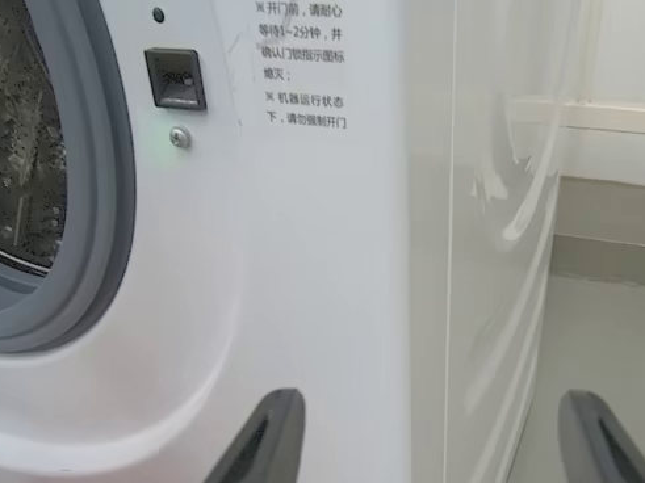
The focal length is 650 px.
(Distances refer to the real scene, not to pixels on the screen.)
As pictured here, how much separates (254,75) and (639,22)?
107.5 centimetres

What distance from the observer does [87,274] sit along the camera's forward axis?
33.8cm

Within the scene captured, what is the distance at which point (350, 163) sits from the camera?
22.7 centimetres

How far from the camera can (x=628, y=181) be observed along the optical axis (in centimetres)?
117.4

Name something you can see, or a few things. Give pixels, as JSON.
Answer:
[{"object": "grey rubber ring", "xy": [96, 175]}]

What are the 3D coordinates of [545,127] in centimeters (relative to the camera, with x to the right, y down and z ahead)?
(17.1, -8.8, 50.4)

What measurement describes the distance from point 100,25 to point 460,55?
13.8cm

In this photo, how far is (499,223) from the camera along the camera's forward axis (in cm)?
38.1

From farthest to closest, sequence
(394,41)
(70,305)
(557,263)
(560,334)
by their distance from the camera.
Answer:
(557,263)
(560,334)
(70,305)
(394,41)

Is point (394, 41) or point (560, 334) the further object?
point (560, 334)

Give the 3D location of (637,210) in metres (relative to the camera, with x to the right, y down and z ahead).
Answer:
(0.543, -0.058, 1.088)

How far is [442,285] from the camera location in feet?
0.911

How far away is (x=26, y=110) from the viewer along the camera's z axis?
2.417 ft

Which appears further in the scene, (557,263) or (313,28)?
(557,263)

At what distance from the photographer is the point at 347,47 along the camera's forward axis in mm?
212

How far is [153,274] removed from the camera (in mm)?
322

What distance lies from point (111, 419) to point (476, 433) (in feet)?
0.751

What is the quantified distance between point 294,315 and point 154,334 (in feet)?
0.345
